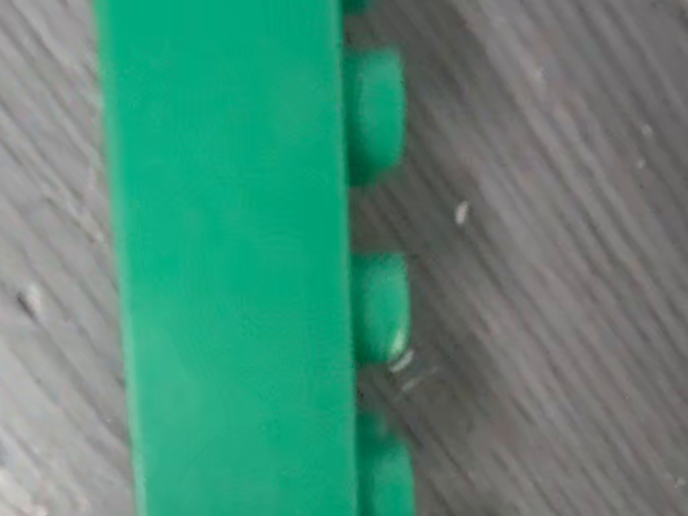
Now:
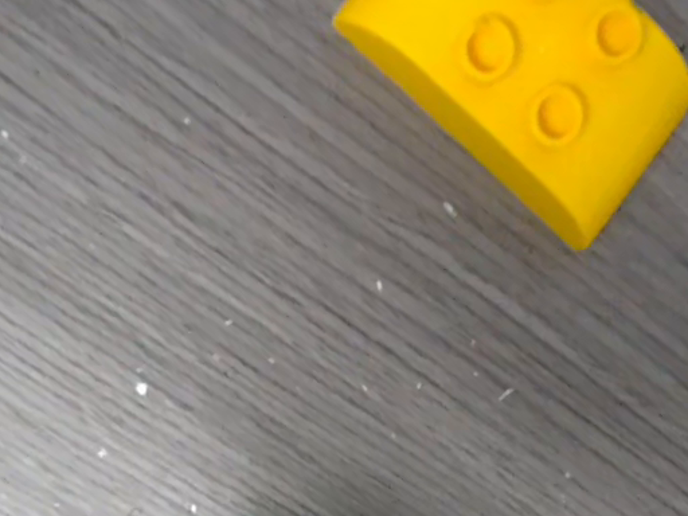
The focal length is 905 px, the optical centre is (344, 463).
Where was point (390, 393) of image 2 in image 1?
out of view
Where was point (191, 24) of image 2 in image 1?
out of view
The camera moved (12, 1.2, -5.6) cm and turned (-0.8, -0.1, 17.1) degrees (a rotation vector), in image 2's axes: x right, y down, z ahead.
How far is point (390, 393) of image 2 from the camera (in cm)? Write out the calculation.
Match in image 1: out of view, so can't triangulate
Depth ≈ 18.0 cm
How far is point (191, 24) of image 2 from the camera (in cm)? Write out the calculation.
Match in image 1: out of view, so can't triangulate
Depth ≈ 16.4 cm
